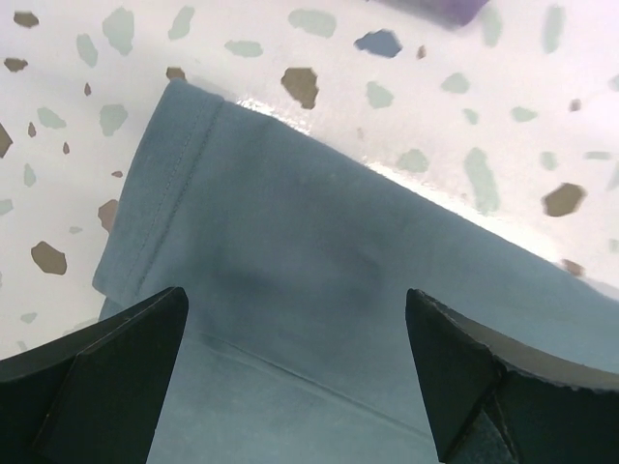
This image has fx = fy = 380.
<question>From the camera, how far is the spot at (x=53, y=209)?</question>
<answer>17.9cm</answer>
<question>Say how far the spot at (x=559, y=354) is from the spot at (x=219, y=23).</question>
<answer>22.3cm</answer>
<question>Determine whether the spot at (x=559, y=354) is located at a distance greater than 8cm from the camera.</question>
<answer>yes</answer>
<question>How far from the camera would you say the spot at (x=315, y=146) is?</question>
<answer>17.0cm</answer>
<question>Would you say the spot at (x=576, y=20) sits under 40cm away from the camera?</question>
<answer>yes</answer>
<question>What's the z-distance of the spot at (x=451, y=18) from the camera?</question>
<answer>16.0cm</answer>
